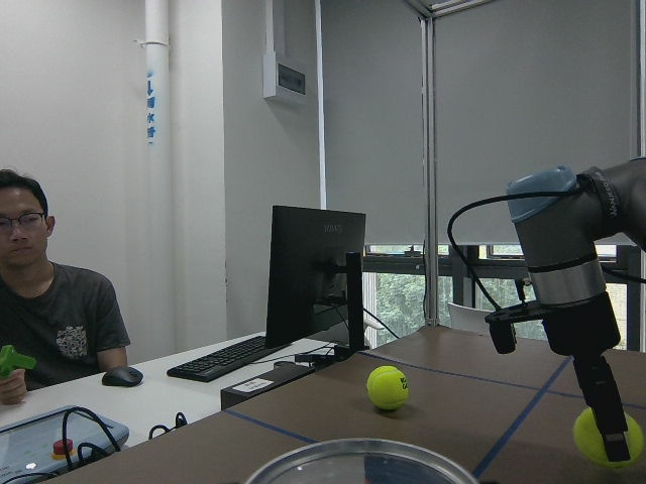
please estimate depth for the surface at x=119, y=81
8.2 feet
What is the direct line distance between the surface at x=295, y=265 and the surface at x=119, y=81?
6.4 feet
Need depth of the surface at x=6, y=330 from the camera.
4.0 feet
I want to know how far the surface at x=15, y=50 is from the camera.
7.0 feet
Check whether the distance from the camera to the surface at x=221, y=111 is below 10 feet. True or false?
true
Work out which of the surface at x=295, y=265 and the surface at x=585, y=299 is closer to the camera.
the surface at x=585, y=299
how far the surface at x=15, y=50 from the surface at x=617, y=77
8.4 feet
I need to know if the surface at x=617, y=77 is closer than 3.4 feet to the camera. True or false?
false
